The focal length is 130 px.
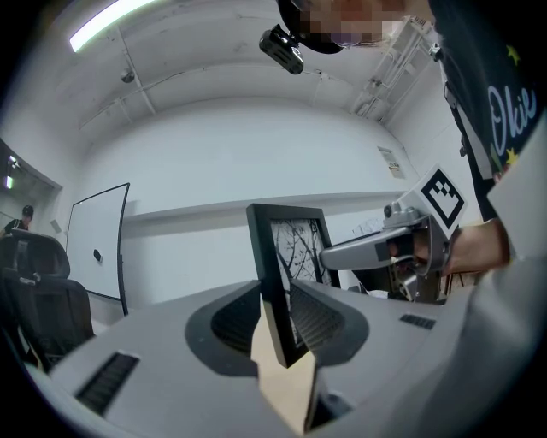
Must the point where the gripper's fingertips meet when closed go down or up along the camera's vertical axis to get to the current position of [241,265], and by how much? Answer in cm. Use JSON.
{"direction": "down", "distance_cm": 30.5}

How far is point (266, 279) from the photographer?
0.361ft

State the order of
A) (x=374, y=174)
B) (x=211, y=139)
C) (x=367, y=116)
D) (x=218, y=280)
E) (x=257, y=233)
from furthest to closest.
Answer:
(x=367, y=116) → (x=374, y=174) → (x=211, y=139) → (x=218, y=280) → (x=257, y=233)

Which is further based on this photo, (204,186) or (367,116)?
(367,116)

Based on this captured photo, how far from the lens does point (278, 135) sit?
1108mm

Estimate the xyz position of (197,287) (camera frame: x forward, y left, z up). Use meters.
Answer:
(0.849, 0.586, -0.542)

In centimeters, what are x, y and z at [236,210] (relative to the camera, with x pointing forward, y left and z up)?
(102.0, 29.8, 6.2)

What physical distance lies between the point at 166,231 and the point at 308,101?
88.60 inches

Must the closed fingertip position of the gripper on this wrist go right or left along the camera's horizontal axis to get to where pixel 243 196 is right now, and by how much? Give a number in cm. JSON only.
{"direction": "left", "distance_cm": 22.4}

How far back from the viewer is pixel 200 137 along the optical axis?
100.0 centimetres

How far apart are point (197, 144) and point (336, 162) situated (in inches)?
51.93

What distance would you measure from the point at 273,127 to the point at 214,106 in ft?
2.544

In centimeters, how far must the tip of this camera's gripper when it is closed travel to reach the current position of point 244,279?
92.4

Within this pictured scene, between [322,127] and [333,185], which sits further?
[322,127]

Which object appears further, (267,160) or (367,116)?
(367,116)

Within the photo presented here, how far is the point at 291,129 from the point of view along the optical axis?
115.9cm

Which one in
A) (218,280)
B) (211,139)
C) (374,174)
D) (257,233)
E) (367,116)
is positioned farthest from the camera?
(367,116)

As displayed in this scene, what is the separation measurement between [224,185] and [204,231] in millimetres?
398

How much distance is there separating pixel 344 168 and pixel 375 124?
161.8 centimetres

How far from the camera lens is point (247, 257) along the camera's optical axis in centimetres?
94.8

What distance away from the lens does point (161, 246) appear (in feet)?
2.873

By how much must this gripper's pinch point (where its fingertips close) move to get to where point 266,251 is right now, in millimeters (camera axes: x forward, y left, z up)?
(5, 14, 24)

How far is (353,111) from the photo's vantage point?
4.953 ft

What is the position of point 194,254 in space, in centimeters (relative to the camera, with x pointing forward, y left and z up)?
(90.4, 61.9, -28.4)

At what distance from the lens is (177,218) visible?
94.4cm

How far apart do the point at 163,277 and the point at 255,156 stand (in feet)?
4.228

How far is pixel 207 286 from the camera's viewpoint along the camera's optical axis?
86.2 cm
